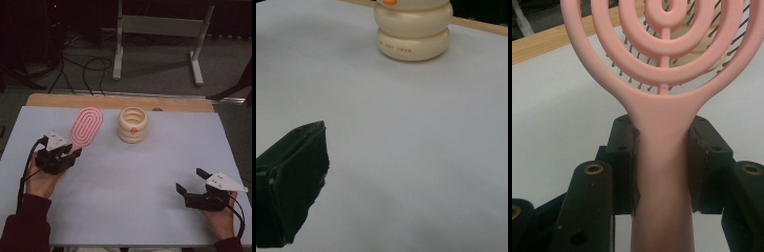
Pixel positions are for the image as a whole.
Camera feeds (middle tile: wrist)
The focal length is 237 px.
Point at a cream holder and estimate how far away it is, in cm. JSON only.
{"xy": [415, 24], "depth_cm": 27.4}
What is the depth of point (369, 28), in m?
0.408
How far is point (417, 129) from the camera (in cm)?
21.7
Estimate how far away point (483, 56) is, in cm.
32.0
